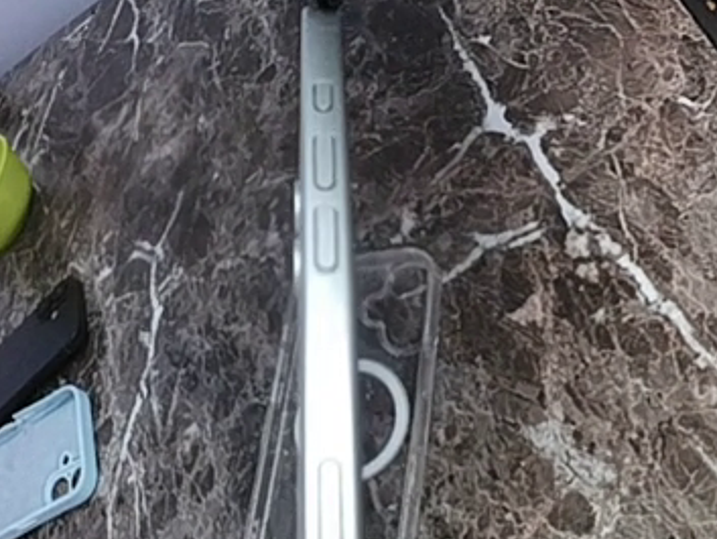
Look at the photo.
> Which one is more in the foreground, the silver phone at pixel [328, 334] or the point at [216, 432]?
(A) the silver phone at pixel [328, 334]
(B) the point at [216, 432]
A
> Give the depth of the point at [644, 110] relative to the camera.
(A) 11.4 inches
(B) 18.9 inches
A
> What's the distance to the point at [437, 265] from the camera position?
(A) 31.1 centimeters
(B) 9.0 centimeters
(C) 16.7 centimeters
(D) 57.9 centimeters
A
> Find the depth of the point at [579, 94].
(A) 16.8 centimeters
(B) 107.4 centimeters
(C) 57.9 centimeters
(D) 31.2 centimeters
D
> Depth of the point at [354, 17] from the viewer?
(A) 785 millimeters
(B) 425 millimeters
B
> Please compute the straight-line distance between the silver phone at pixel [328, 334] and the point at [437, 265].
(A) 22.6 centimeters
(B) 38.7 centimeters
A
